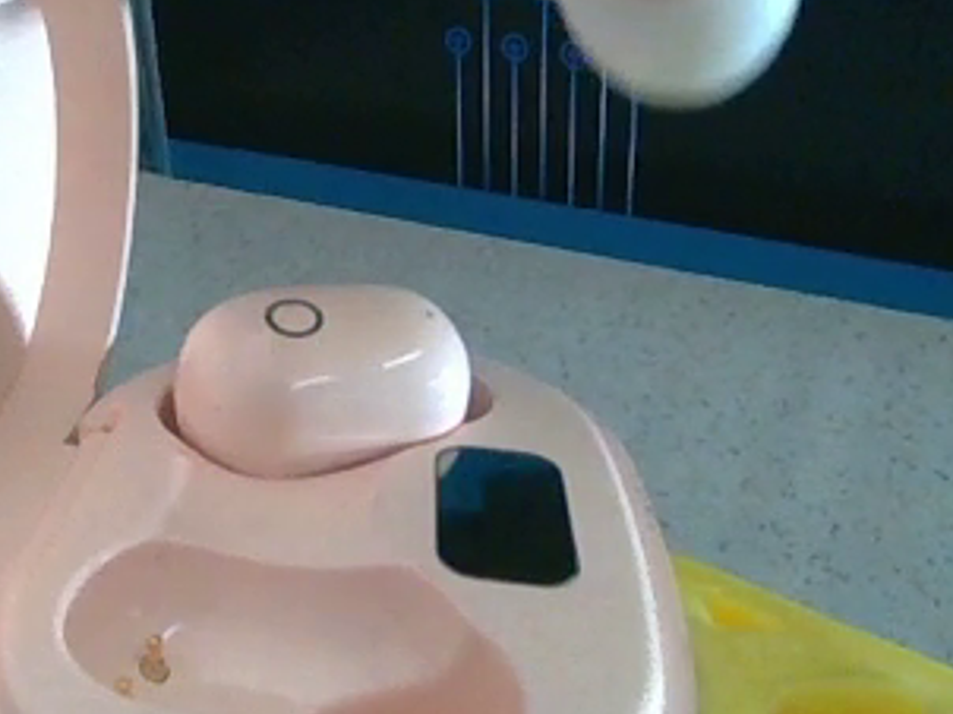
<question>In the real world, how wide is the seated earbud at (317, 368), in meters? Tell me briefly.</question>
<answer>I'd estimate 0.021 metres.</answer>
<question>Kindly provide the distance between the seated earbud at (317, 368) and the charging case at (348, 687). Report lengths in meters. Tell me briefly.</question>
<answer>They're about 0.022 metres apart.</answer>
